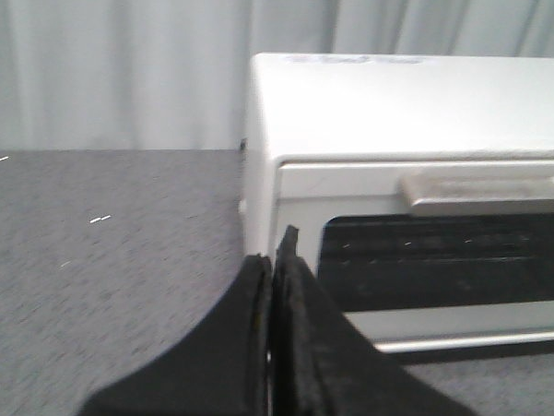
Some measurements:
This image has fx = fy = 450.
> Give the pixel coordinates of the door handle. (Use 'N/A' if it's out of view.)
(487, 191)
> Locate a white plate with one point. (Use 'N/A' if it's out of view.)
N/A
